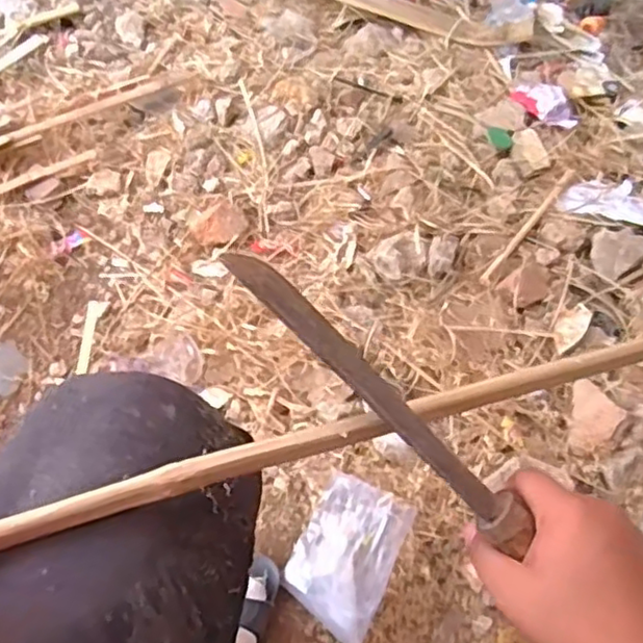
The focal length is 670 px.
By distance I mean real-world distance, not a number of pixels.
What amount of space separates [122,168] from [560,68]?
0.744 metres

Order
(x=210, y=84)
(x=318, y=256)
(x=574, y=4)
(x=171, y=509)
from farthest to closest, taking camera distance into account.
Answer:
(x=574, y=4) > (x=210, y=84) > (x=318, y=256) > (x=171, y=509)

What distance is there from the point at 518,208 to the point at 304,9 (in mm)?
559

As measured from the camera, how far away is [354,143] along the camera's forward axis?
1059mm

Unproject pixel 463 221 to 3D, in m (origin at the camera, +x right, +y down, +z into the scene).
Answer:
(0.208, -0.146, 0.996)

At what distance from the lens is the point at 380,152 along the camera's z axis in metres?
1.053

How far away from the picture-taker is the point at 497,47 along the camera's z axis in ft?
3.887

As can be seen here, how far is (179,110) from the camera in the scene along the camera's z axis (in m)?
1.081

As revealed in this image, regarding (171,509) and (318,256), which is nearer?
(171,509)

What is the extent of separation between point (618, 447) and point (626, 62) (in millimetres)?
732

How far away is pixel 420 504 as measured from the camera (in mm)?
777

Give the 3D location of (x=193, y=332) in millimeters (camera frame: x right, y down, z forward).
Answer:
(-169, 15, 885)

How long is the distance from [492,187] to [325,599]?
2.088 ft

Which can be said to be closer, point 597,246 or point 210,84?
point 597,246

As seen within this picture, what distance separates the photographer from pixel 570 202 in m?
1.018

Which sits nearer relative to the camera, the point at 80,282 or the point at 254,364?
the point at 254,364

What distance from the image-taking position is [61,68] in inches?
43.56

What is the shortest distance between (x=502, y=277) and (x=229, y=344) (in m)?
0.389

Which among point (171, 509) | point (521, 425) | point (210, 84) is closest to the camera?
point (171, 509)

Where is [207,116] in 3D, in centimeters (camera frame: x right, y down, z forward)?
(-18.0, -32.3, 107.7)

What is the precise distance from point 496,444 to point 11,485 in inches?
23.24

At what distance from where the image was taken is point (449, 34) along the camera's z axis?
118.7 cm

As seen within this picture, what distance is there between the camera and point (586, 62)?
1.162 m
